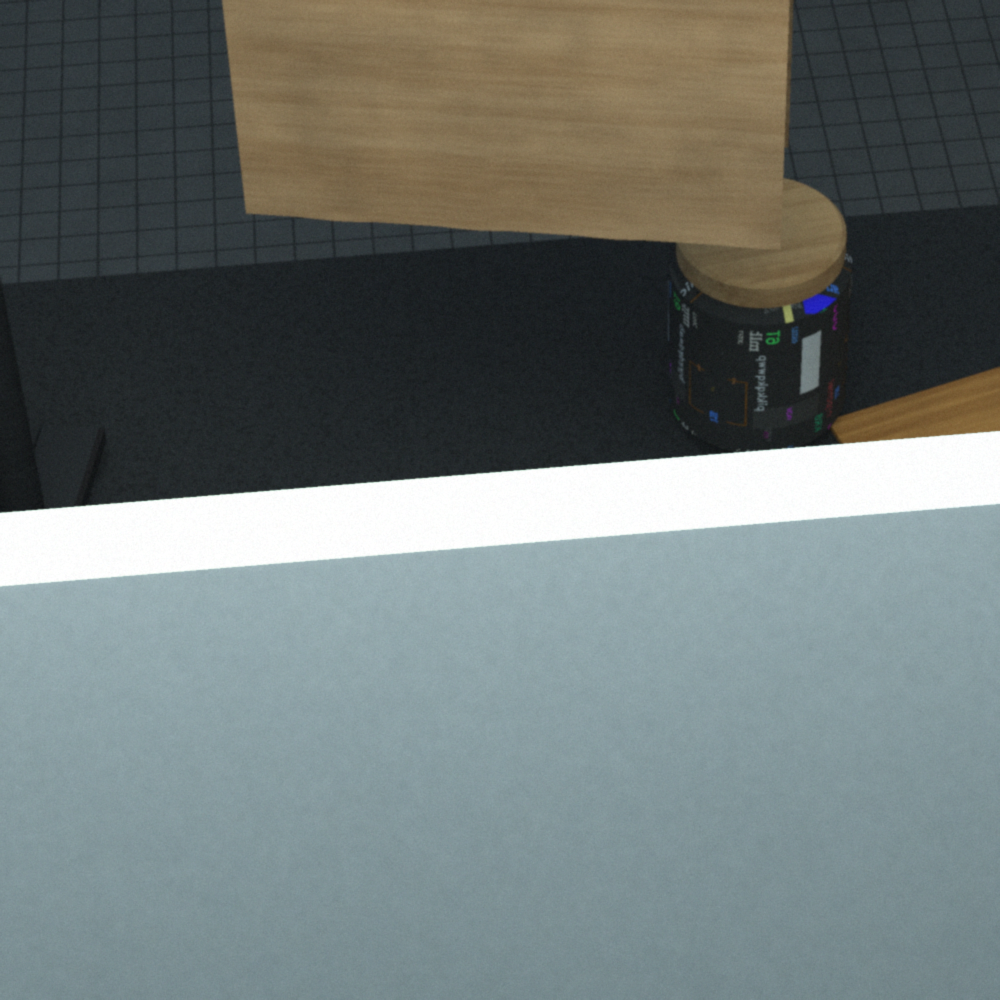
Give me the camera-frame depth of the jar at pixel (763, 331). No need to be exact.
The depth is 5 ft.
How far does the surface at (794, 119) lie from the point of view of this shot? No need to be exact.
It's about 9 ft away.
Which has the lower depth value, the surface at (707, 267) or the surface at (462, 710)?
Pretty sure it's the surface at (462, 710).
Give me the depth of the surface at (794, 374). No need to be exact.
Estimated at 5 ft.
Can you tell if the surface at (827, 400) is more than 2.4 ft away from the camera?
Yes
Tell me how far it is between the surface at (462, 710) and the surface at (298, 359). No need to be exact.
Roughly 3 ft in a straight line.
